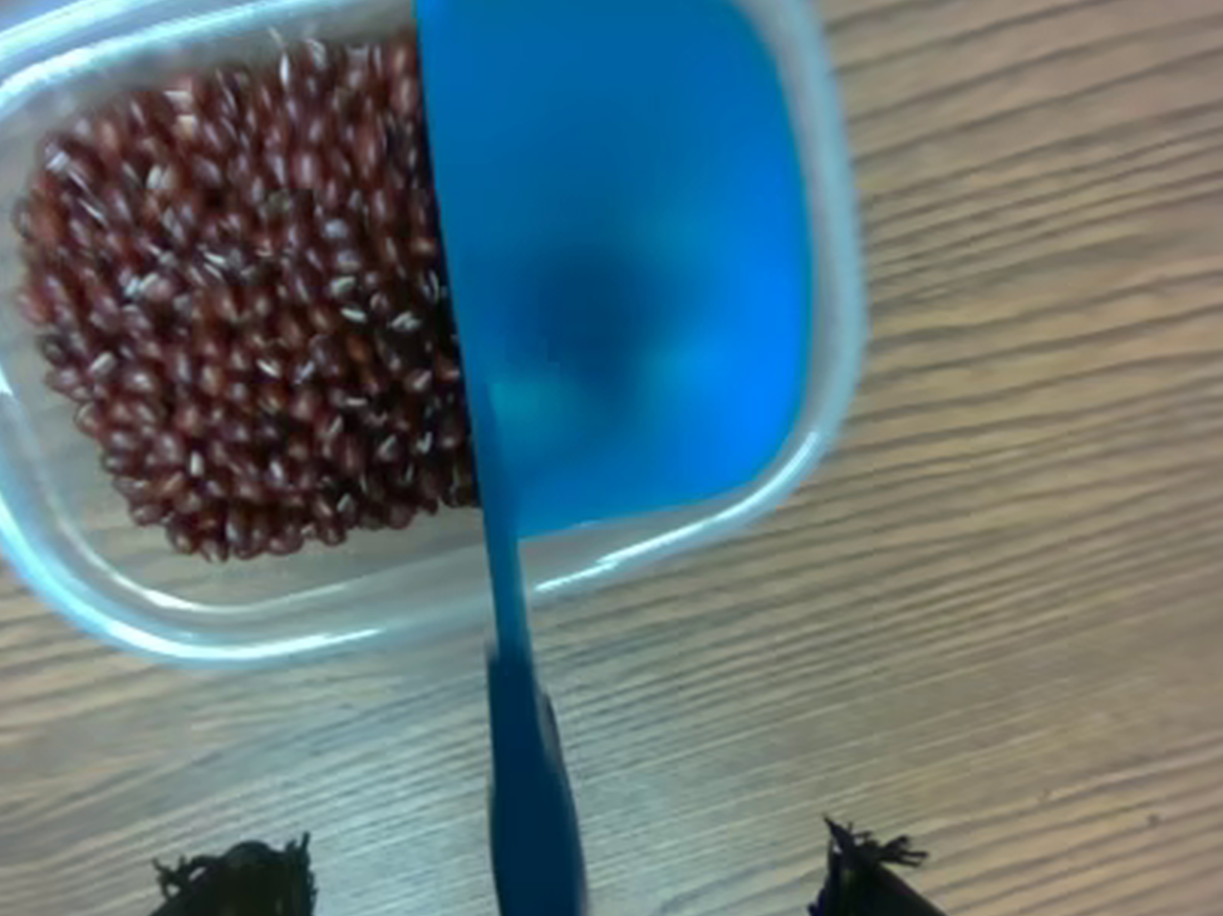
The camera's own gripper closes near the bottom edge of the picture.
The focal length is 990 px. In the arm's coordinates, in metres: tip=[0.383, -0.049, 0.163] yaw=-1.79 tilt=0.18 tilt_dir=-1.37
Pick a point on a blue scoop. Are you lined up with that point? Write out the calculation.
Blue scoop: pixel (619, 178)
Going straight down, the gripper lands at: (482, 511)
Offset right in the picture ≈ 0.024 m
Offset up in the picture ≈ 0.065 m
Picture right, in the arm's axes = (cos(yaw), sin(yaw)) = (cos(-1.79), sin(-1.79)) = (-0.217, -0.976)
Picture up, in the arm's axes = (-sin(yaw), cos(yaw)) = (0.976, -0.217)
Move = offset right * picture right + offset up * picture up = 0.024 * (-0.217, -0.976) + 0.065 * (0.976, -0.217) = (0.058, -0.038) m
Goal = tip + move = (0.383, -0.049) + (0.058, -0.038) = (0.441, -0.087) m
Length of the move = sqrt(0.058^2 + (-0.038)^2) = 0.069 m
Lined up (within 0.02 m)? 0.069 >= 0.02, so no
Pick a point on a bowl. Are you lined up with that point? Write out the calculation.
Bowl: pixel (44, 59)
Going straight down, the gripper lands at: (482, 511)
Offset right in the picture ≈ -0.065 m
Offset up in the picture ≈ 0.082 m
Picture right, in the arm's axes = (cos(yaw), sin(yaw)) = (cos(-1.79), sin(-1.79)) = (-0.217, -0.976)
Picture up, in the arm's axes = (-sin(yaw), cos(yaw)) = (0.976, -0.217)
Move = offset right * picture right + offset up * picture up = -0.065 * (-0.217, -0.976) + 0.082 * (0.976, -0.217) = (0.094, 0.046) m
Goal = tip + move = (0.383, -0.049) + (0.094, 0.046) = (0.477, -0.003) m
Length of the move = sqrt(0.094^2 + 0.046^2) = 0.105 m
Lined up (within 0.02 m)? 0.105 >= 0.02, so no
